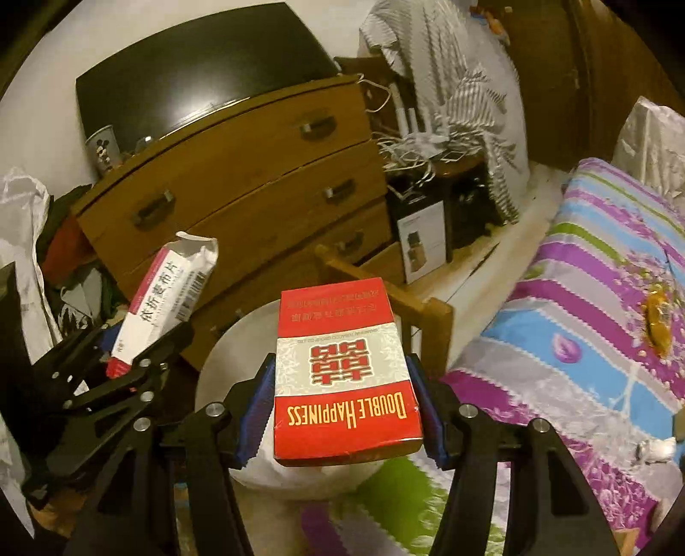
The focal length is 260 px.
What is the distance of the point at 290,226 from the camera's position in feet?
2.052

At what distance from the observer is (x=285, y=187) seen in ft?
1.878

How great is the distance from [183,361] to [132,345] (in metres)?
0.601

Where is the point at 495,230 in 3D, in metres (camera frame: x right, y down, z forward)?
(0.779, -0.313, 1.142)

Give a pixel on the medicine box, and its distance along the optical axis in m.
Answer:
(167,295), 0.158 m

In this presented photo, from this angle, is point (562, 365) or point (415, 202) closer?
point (562, 365)

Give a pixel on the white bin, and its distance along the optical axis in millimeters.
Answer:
[227, 363], 313 millimeters

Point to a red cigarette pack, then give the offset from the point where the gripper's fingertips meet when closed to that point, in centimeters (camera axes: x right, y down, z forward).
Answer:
(342, 372), offset (-0.1, -0.6, -3.2)

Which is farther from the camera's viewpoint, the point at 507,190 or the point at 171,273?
the point at 507,190

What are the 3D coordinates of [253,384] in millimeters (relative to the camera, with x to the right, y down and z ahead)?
(-33, 34, 90)

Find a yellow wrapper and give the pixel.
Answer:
(657, 324)

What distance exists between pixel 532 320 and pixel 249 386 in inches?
12.07

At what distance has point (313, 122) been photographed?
0.532 m

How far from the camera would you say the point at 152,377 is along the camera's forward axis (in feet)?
0.355

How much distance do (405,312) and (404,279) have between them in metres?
0.705

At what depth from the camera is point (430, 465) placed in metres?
0.178

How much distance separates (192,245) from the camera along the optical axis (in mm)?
165

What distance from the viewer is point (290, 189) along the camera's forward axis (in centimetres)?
58.2

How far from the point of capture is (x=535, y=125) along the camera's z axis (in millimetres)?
1397

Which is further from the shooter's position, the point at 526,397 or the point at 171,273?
the point at 526,397

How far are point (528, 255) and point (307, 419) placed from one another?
4.160ft
